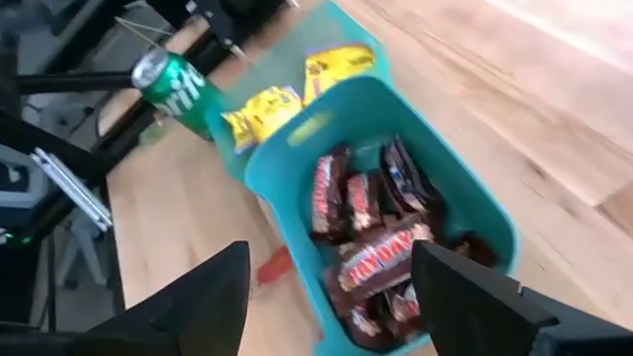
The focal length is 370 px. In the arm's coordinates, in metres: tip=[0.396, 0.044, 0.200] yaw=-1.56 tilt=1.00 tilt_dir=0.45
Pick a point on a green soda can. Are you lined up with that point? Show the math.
Green soda can: pixel (170, 85)
Spot straight below the gripper: (474, 338)
Gap right in the picture: about -0.236 m
Gap up in the picture: about 0.266 m
Picture right, in the arm's axes = (cos(yaw), sin(yaw)) = (cos(-1.56), sin(-1.56)) = (0.011, -1.000)
Picture up, in the arm's axes = (-sin(yaw), cos(yaw)) = (1.000, 0.011)
Move = gap right * picture right + gap up * picture up = -0.236 * (0.011, -1.000) + 0.266 * (1.000, 0.011) = (0.263, 0.239) m
Target = tip + move = (0.396, 0.044) + (0.263, 0.239) = (0.659, 0.283) m
Distance to move = sqrt(0.263^2 + 0.239^2) = 0.355 m
Lined up (within 0.02 m)? 0.355 >= 0.02, so no
